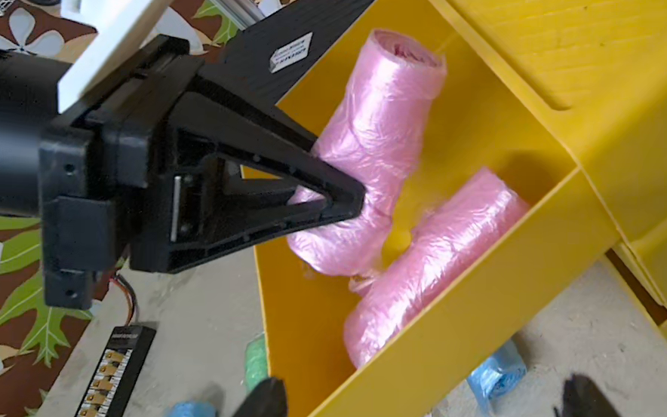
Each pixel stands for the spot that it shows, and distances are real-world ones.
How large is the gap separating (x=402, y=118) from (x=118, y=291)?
68.2 centimetres

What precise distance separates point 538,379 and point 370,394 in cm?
19.7

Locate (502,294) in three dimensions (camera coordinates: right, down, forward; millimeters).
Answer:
(65, 30, 193)

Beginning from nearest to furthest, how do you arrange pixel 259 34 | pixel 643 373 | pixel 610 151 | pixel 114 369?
pixel 610 151, pixel 643 373, pixel 114 369, pixel 259 34

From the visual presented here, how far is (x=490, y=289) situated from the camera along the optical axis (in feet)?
0.617

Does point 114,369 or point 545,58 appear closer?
point 545,58

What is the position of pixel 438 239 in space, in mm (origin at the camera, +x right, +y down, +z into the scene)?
(48, 12, 225)

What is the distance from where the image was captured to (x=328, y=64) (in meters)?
0.317

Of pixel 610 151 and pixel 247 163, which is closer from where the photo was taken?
pixel 610 151

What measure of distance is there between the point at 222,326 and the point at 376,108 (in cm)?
45.3

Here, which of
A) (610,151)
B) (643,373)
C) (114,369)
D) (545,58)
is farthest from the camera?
(114,369)

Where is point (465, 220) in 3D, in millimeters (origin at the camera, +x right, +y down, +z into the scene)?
(59, 4, 219)

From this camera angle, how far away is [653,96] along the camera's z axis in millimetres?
145

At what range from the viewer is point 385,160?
215 mm

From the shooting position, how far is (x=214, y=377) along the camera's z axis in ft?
1.901

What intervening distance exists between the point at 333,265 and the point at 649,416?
0.219 meters

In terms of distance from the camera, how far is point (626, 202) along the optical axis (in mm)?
173

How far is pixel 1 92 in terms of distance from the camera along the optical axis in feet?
0.637

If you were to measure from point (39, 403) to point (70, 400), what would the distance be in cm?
12.0

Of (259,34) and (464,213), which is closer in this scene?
(464,213)

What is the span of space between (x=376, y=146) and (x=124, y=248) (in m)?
0.098

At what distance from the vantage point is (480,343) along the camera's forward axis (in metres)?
0.211

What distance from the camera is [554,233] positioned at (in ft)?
0.584
